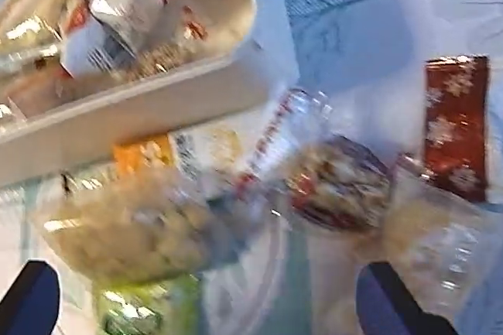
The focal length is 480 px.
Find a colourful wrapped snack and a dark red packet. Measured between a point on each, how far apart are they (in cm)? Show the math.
Colourful wrapped snack: pixel (336, 183), depth ≈ 21.8 cm
Dark red packet: pixel (456, 125), depth ≈ 21.4 cm
Gap in the image plane ≈ 6.9 cm
Depth gap = 21.8 - 21.4 = 0.4 cm
Distance = √(gap in the image plane² + depth gap²) = √(6.9² + 0.4²) = 6.9 cm
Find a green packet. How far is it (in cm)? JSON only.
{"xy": [144, 306], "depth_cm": 26.5}
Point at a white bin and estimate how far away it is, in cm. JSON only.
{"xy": [82, 132], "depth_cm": 26.9}
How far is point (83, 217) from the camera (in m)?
0.252
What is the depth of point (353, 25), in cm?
27.4
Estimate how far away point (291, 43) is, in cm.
27.2
